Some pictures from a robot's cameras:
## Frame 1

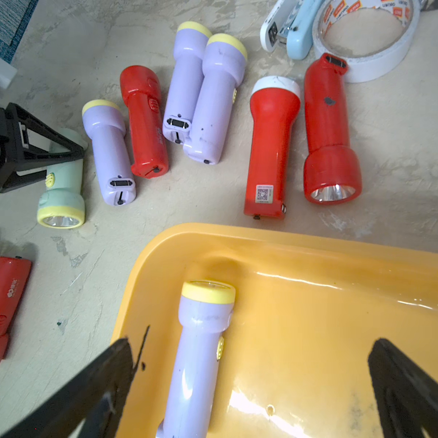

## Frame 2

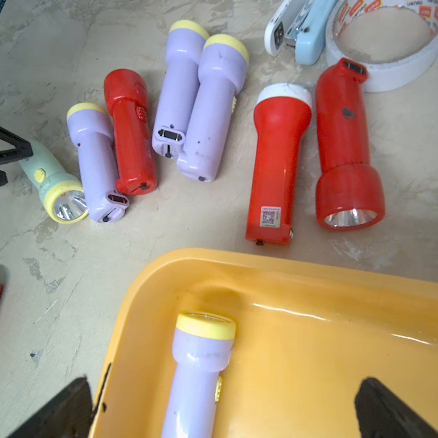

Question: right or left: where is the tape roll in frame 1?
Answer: right

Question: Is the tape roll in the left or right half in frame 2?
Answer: right

